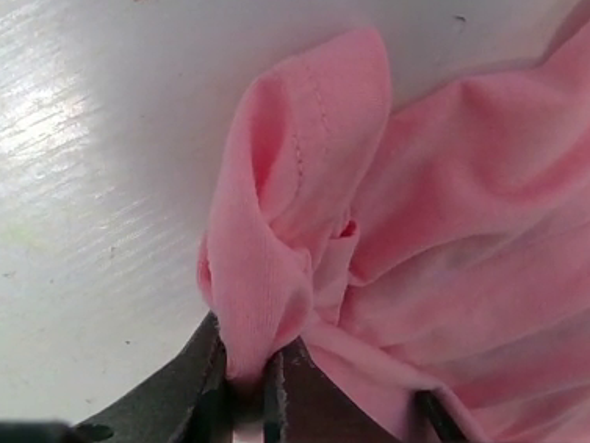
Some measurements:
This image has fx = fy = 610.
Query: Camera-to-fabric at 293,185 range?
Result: 5.1 inches
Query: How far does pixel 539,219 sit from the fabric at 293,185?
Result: 2.7 inches
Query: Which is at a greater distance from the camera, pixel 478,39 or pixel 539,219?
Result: Pixel 539,219
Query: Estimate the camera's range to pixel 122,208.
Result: 5.6 inches
